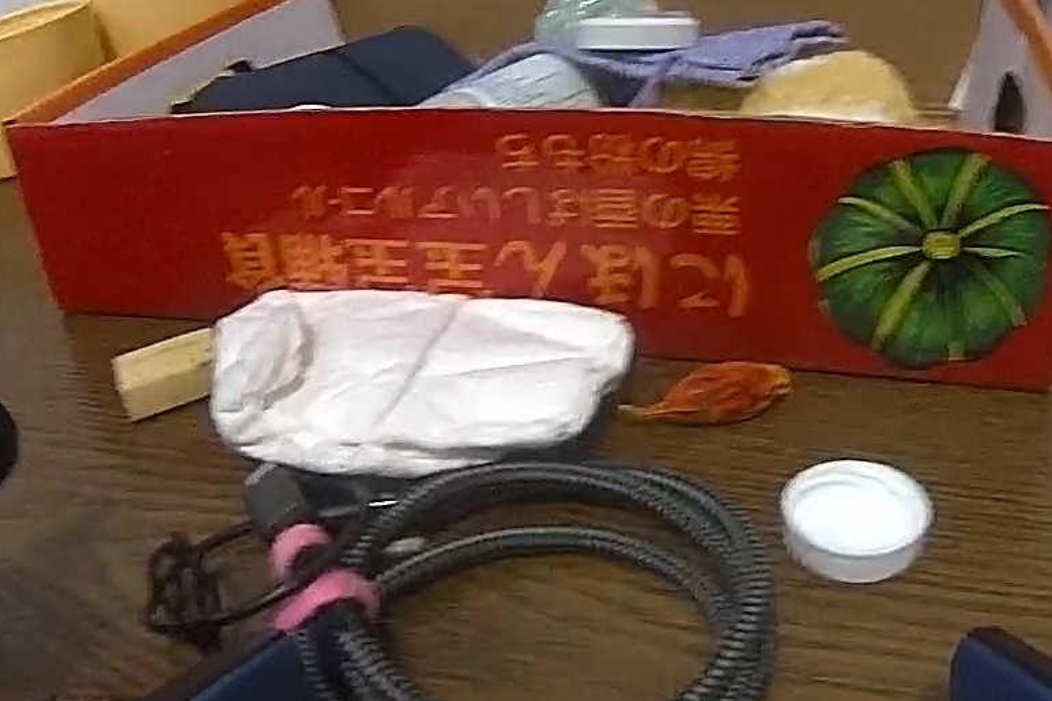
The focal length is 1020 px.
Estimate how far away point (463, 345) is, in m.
0.242
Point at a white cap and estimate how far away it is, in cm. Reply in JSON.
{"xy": [858, 516], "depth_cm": 20.4}
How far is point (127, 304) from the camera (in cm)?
30.9
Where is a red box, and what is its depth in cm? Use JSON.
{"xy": [550, 218], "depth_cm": 25.5}
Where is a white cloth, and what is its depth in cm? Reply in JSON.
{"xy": [415, 375], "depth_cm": 23.2}
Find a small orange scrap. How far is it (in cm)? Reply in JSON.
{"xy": [715, 392], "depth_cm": 24.5}
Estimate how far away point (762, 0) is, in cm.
42.3
